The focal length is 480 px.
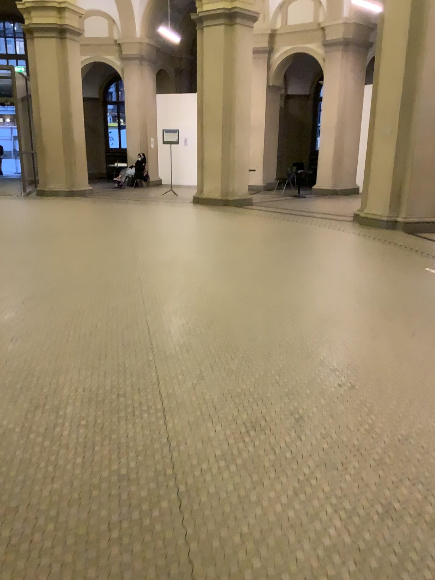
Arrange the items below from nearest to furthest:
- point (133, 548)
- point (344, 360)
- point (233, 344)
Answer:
point (133, 548)
point (344, 360)
point (233, 344)

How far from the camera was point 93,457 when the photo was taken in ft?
7.18

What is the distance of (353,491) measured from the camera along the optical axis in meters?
1.99

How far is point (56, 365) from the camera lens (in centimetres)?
310

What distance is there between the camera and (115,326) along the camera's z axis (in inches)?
148

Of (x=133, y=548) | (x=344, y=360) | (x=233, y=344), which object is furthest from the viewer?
(x=233, y=344)

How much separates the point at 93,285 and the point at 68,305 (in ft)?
1.93

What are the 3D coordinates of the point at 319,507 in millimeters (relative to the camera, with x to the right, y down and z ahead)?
(404, 879, 1892)

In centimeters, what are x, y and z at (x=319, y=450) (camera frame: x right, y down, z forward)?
(48, 78, 226)

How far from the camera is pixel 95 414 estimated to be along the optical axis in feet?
8.32

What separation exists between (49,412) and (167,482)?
867 mm

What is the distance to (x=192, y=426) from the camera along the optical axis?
2.45m

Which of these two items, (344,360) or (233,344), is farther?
(233,344)

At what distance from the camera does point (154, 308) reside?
416cm

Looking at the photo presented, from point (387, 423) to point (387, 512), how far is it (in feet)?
2.19

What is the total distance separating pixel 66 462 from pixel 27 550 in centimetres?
49

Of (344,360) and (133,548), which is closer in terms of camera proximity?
(133,548)

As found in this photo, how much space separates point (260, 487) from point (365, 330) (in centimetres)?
204

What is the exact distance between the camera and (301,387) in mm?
2854

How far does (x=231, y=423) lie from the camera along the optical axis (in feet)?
8.11

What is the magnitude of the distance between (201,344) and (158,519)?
1.68 meters

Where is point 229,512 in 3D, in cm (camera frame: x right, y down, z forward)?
(5, 88, 186)
